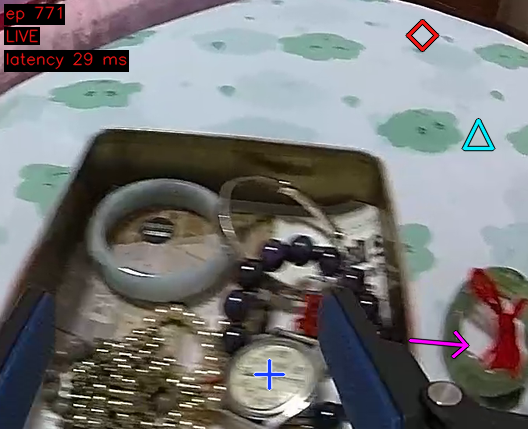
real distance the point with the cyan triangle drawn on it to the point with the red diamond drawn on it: 13.7 cm
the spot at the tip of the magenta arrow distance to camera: 20.9 cm
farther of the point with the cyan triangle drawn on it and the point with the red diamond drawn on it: The point with the red diamond drawn on it
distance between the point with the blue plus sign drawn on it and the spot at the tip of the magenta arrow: 10.3 cm
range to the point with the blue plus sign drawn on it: 16.7 cm
